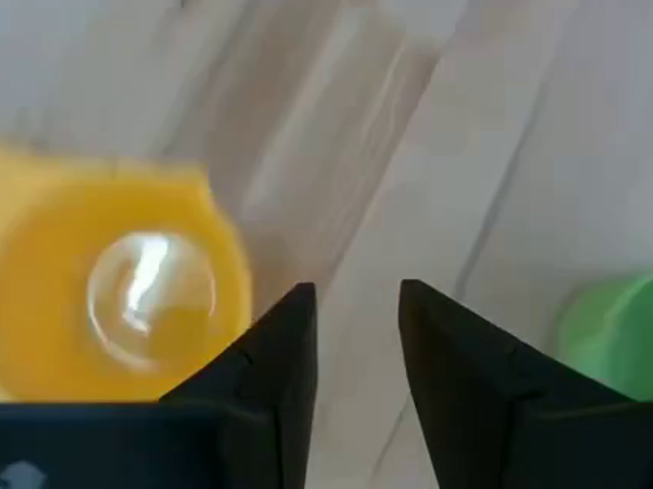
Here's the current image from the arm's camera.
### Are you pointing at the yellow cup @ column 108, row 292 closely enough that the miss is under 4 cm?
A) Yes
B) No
B) No

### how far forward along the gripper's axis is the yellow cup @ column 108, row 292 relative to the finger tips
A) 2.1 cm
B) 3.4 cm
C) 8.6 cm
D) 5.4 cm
D) 5.4 cm

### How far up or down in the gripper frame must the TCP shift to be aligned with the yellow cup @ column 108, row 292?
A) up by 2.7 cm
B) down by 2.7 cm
B) down by 2.7 cm

